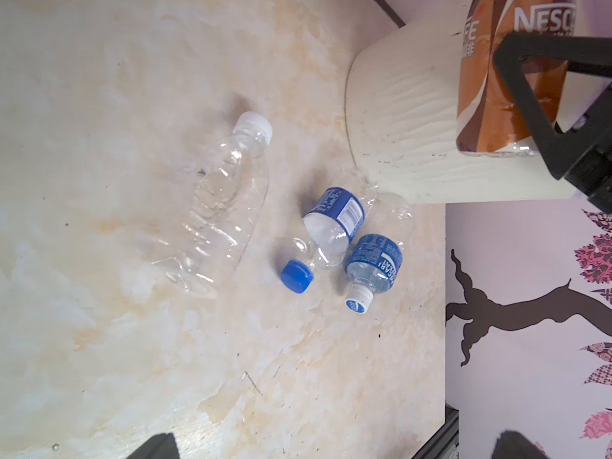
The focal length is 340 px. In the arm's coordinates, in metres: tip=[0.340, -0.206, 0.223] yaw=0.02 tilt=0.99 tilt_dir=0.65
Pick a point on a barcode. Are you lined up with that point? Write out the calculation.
Barcode: pixel (349, 217)
Where the gripper would land if lowered vertically: (88, 355)
Offset right in the picture ~ 0.218 m
Offset up in the picture ~ 0.111 m
Picture right, in the arm's axes = (cos(yaw), sin(yaw)) = (cos(0.02), sin(0.02)) = (1.000, 0.020)
Picture up, in the arm's axes = (-sin(yaw), cos(yaw)) = (-0.020, 1.000)
Move = offset right * picture right + offset up * picture up = 0.218 * (1.000, 0.020) + 0.111 * (-0.020, 1.000) = (0.216, 0.115) m
Goal = tip + move = (0.340, -0.206) + (0.216, 0.115) = (0.556, -0.091) m
Distance to move = sqrt(0.216**2 + 0.115**2) = 0.245 m
Lined up (within 0.02 m)? 0.245 >= 0.02, so no
